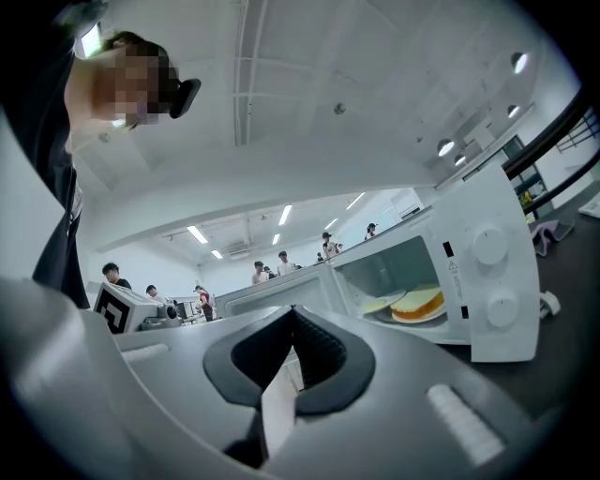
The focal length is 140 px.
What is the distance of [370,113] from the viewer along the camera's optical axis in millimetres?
2203

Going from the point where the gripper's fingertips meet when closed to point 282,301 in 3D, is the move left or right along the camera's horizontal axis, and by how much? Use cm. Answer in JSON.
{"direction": "left", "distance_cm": 3.4}

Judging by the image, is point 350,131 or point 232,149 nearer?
point 232,149

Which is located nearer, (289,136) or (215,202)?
(215,202)

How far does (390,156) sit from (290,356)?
4.66 meters

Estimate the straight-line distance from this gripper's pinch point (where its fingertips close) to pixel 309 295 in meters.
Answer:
0.32

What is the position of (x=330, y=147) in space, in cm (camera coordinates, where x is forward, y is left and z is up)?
(263.0, -69.6, 190.8)

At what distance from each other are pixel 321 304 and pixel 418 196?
542.8 cm

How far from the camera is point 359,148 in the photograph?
9.398 feet

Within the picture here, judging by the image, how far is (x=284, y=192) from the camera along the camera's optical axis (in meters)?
2.14

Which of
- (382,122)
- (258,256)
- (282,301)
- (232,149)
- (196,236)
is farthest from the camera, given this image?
(258,256)

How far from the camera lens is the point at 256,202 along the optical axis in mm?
1995

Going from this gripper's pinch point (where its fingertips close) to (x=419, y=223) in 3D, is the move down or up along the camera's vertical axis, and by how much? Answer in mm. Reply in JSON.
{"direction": "up", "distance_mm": 76}

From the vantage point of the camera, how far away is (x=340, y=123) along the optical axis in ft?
7.85

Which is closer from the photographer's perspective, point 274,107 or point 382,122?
point 274,107

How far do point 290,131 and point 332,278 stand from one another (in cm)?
297.9

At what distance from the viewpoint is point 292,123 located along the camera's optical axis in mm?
2228

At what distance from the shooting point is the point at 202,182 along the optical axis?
1.82 m

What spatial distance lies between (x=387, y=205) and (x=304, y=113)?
13.947ft

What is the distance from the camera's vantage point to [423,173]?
3627mm

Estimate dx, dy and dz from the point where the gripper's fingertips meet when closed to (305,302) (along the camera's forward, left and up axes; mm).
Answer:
(286, -30, -133)

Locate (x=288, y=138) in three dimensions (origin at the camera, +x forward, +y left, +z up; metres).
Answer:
(2.432, 0.173, 1.966)

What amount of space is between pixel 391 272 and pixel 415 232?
1.230ft

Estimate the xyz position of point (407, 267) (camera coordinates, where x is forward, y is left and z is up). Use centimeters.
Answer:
(41.9, -38.6, -10.1)

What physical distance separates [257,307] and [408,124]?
4.65 meters

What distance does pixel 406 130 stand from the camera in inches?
102.33

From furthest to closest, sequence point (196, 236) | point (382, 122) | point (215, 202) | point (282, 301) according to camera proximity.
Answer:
1. point (196, 236)
2. point (382, 122)
3. point (215, 202)
4. point (282, 301)
